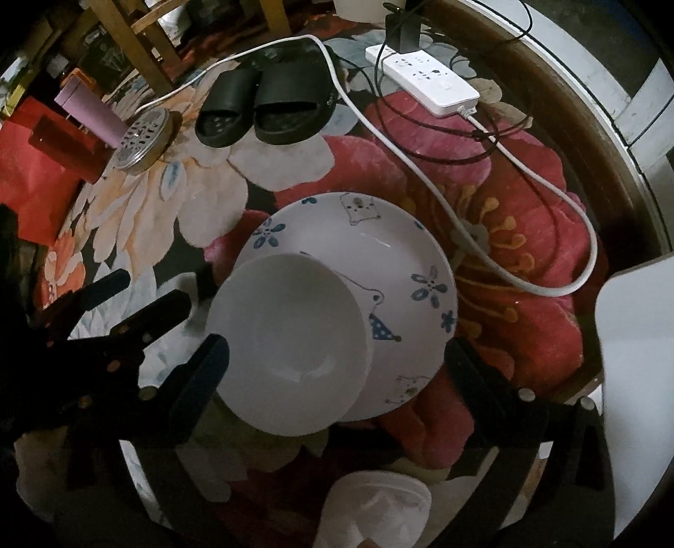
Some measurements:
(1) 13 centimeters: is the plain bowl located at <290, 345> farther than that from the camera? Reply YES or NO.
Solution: YES
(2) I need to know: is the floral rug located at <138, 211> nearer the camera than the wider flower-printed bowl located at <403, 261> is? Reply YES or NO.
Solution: NO
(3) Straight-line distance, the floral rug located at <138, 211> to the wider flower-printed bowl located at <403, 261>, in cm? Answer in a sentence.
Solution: Going straight from the floral rug located at <138, 211> to the wider flower-printed bowl located at <403, 261> covers 39.5 centimeters.
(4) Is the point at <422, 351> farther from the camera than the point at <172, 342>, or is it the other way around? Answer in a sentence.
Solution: Given the point at <422, 351> and the point at <172, 342>, the farther one from the lens is the point at <172, 342>.
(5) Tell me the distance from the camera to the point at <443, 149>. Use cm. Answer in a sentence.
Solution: Along the camera's viewing axis, the point at <443, 149> is 27.9 centimeters out.
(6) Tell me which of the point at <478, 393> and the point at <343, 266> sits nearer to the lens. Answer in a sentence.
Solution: In this photo, of the point at <478, 393> and the point at <343, 266>, the one closer to the camera is the point at <478, 393>.
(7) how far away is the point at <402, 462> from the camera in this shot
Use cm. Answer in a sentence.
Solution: From the look of it, the point at <402, 462> is 20.0 centimeters from the camera.
